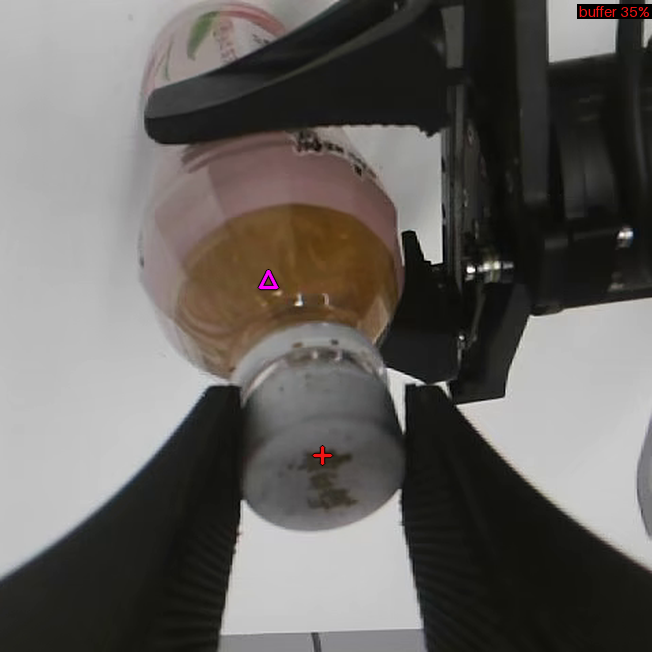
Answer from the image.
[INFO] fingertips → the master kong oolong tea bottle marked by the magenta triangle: 0.033 metres
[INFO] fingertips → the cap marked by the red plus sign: 0.016 metres
